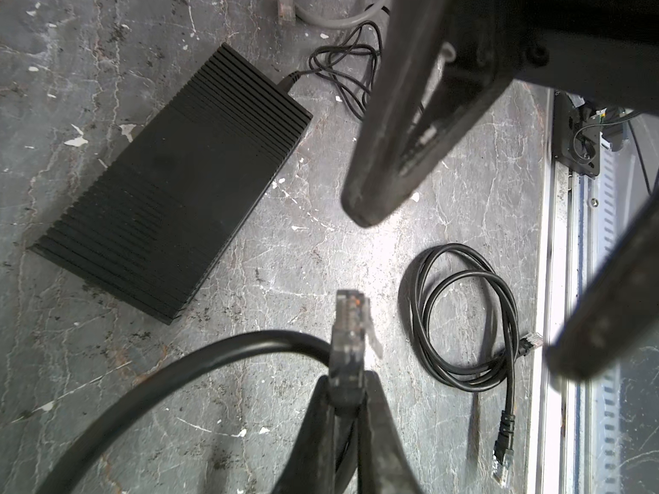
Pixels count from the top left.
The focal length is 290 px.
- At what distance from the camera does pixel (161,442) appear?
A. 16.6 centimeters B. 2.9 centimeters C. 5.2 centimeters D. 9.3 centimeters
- A.
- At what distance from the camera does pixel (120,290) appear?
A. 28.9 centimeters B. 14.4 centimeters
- B.
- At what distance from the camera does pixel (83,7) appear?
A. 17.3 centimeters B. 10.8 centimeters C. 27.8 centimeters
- A.
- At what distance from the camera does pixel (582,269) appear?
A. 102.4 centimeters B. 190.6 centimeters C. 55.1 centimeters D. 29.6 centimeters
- D.
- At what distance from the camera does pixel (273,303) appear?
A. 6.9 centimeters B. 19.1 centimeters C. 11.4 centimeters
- B.
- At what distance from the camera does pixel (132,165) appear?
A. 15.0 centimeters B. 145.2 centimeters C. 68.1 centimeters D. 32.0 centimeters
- A.
